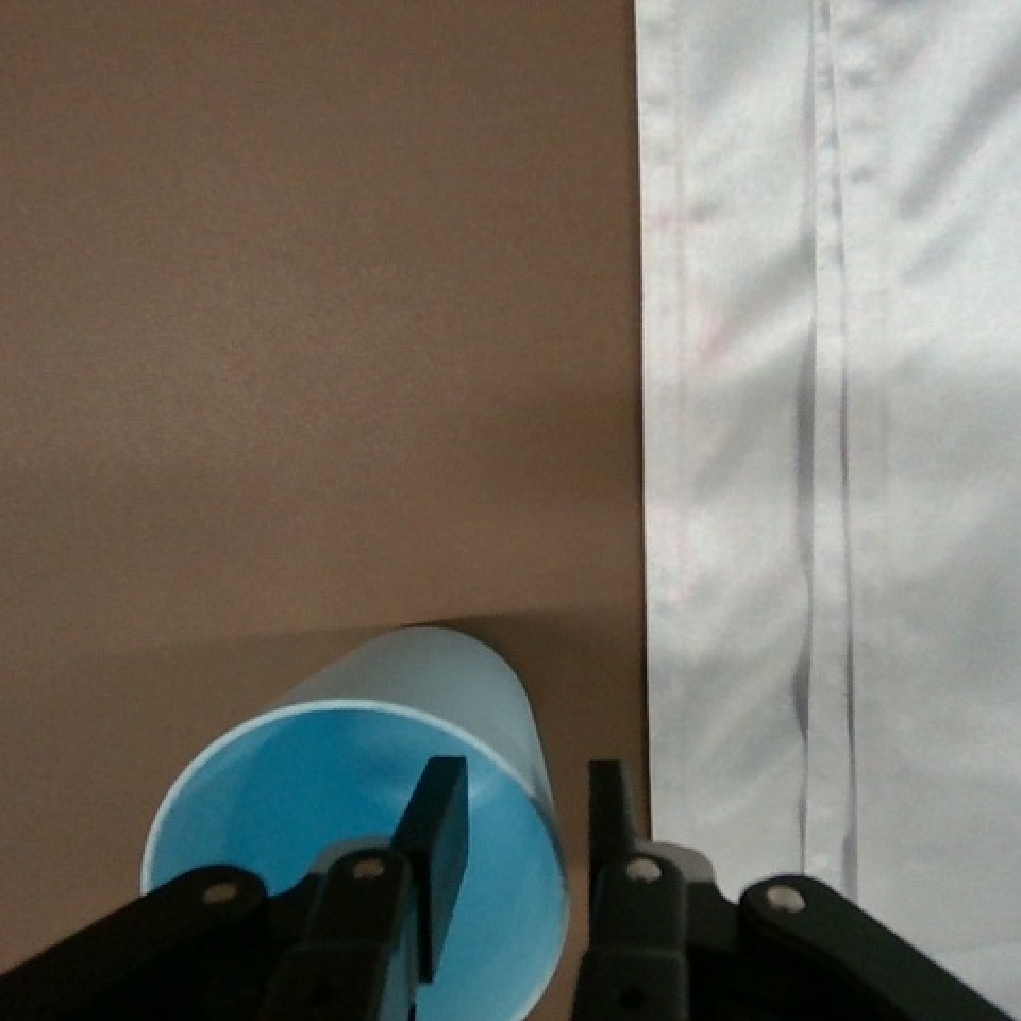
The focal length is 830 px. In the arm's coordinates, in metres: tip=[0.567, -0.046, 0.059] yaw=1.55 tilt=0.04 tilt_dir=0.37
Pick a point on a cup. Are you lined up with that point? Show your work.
Cup: at (317, 775)
Where the gripper would land: (536, 716)
Gap right in the image ≈ -0.056 m
Gap up in the image ≈ -0.009 m
Image right, in the arm's axes = (cos(yaw), sin(yaw)) = (cos(1.55), sin(1.55)) = (0.021, 1.000)
Image up, in the arm's axes = (-sin(yaw), cos(yaw)) = (-1.000, 0.021)
Move = gap right × image right + gap up × image up = -0.056 × (0.021, 1.000) + (-0.009) × (-1.000, 0.021) = (0.008, -0.056) m
Target = tip + move = (0.567, -0.046) + (0.008, -0.056) = (0.575, -0.102) m
Length of the move = √(0.008² + (-0.056)²) = 0.057 m
Lined up (within 0.02 m)? 0.057 ≥ 0.02, so no
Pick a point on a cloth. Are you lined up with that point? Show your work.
Cloth: at (945, 228)
Where the gripper would land: (536, 716)
Gap right in the image ≈ 0.108 m
Gap up in the image ≈ 0.127 m
Image right, in the arm's axes = (cos(yaw), sin(yaw)) = (cos(1.55), sin(1.55)) = (0.021, 1.000)
Image up, in the arm's axes = (-sin(yaw), cos(yaw)) = (-1.000, 0.021)
Move = gap right × image right + gap up × image up = 0.108 × (0.021, 1.000) + 0.127 × (-1.000, 0.021) = (-0.125, 0.111) m
Target = tip + move = (0.567, -0.046) + (-0.125, 0.111) = (0.442, 0.065) m
Length of the move = √((-0.125)² + 0.111²) = 0.167 m
Lined up (within 0.02 m)? 0.167 ≥ 0.02, so no
